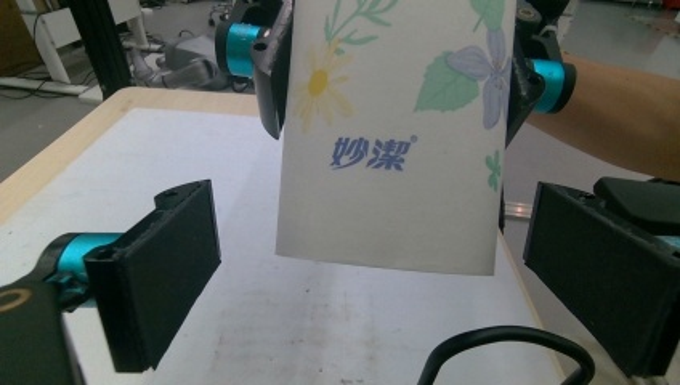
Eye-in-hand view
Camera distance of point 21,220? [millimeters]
344 mm.

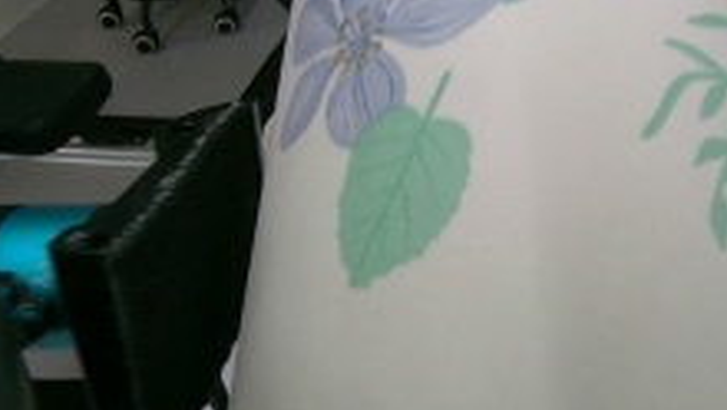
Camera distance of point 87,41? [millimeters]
2281 mm.

